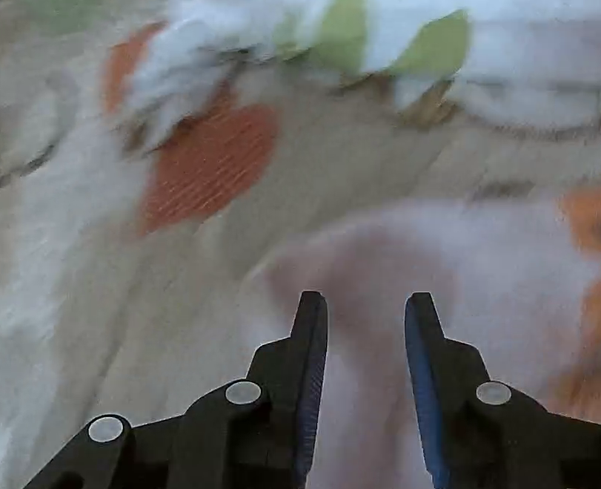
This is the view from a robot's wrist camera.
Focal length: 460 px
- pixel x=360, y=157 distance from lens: 8.4 inches
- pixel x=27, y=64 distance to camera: 15.9 inches
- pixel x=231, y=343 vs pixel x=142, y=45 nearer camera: pixel x=231, y=343
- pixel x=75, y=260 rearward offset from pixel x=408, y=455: 4.6 inches
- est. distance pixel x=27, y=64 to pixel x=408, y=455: 19.6 inches
